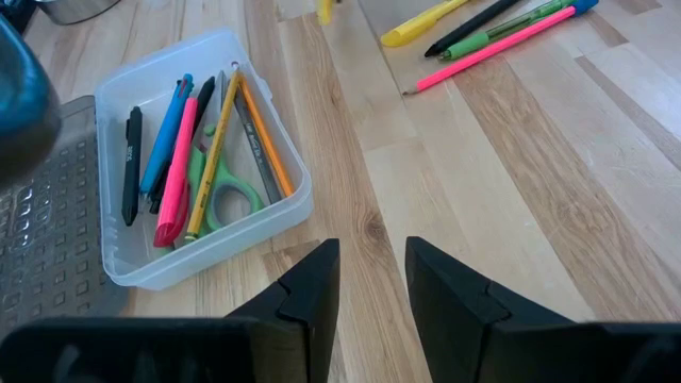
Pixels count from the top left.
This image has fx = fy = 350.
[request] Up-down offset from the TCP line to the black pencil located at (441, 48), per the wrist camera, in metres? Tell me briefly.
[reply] Moving 0.073 meters up aligns it.
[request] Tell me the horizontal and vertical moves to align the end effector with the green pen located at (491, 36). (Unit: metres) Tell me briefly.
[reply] Correction is 0.113 meters right and 0.082 meters up.
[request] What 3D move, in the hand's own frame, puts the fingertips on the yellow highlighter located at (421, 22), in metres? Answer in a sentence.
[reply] Move the gripper 0.060 meters right, 0.096 meters up and 0.248 meters forward.
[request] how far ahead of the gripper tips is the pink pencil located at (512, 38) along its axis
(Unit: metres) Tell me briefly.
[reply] That'd be 0.209 meters.
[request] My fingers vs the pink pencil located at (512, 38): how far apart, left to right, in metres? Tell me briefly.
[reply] About 0.127 meters right.
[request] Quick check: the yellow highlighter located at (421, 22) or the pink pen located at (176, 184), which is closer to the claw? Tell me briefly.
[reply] Looks like the pink pen.
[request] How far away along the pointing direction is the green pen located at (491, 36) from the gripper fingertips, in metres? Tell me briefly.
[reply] 0.218 meters or so.
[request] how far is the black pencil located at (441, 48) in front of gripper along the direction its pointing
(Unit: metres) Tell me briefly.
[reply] It's 0.217 meters.
